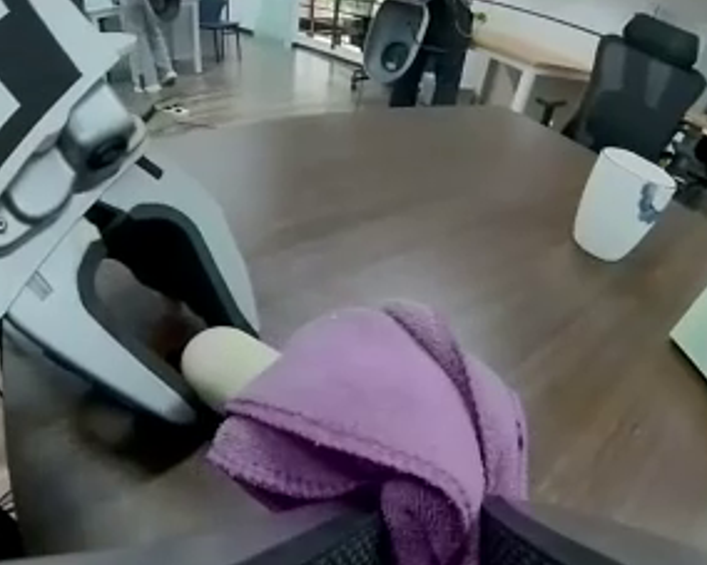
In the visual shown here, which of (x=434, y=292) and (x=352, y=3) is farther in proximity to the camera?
(x=352, y=3)

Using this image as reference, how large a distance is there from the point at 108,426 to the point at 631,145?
1936mm

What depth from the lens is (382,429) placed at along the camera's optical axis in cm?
9.6

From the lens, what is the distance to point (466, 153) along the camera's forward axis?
1.567ft

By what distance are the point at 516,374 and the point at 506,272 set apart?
105mm

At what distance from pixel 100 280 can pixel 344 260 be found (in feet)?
0.591

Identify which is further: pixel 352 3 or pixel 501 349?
pixel 352 3

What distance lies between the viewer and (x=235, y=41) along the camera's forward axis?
4713 mm

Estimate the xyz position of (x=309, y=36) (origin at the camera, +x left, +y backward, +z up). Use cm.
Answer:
(70.4, -474.3, 331.3)

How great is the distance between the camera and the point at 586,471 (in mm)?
160

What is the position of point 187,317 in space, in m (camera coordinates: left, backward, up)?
(0.106, -0.239, -0.021)

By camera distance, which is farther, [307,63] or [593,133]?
[307,63]

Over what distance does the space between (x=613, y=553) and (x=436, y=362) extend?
0.070m

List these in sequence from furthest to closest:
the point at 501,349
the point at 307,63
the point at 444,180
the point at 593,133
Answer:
the point at 307,63 > the point at 593,133 > the point at 444,180 > the point at 501,349

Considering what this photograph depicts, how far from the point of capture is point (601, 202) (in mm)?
291

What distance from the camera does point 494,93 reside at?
9.260 ft

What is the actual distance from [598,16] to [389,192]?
16.779ft

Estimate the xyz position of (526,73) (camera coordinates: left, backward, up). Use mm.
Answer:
(-847, -1695, 1118)

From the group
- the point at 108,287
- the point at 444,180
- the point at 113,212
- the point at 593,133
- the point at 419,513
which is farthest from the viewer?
the point at 593,133

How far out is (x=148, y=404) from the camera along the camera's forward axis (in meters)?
0.151

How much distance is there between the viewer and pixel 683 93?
1.137 metres

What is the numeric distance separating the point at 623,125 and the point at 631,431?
1776mm

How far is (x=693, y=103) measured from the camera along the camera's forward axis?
1.122 m
